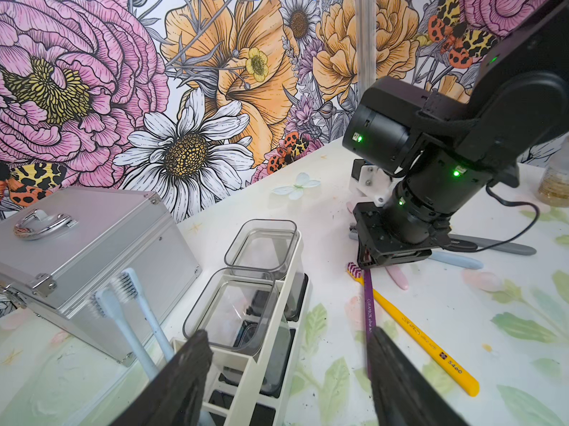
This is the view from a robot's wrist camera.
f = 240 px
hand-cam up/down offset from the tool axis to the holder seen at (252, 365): 9.6 cm down
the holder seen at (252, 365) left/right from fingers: 2.9 cm left
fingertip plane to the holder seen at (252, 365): 5.1 cm
